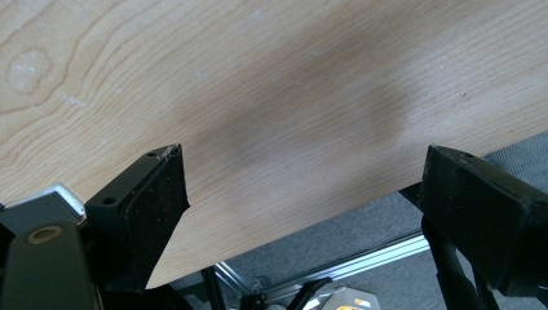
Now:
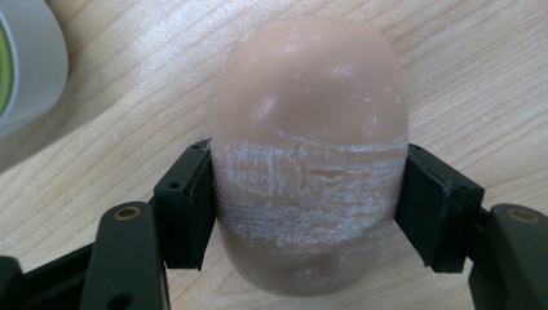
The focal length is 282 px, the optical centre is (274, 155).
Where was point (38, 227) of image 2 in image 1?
out of view
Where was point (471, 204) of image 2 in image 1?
on the gripper
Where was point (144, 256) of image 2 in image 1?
on the gripper
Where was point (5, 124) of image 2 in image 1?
out of view
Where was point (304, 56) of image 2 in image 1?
out of view
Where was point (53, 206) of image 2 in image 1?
out of view
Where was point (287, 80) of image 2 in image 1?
out of view
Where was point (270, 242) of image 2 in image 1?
out of view
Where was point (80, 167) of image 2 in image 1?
out of view
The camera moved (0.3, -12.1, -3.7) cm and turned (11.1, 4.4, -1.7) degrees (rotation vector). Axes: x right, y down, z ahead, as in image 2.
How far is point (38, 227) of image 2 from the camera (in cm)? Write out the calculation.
In image 1: out of view, so can't triangulate
Estimated depth ≈ 11.5 cm
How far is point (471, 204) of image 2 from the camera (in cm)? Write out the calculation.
In image 1: it moves with the camera, so can't triangulate
Estimated depth ≈ 6.6 cm
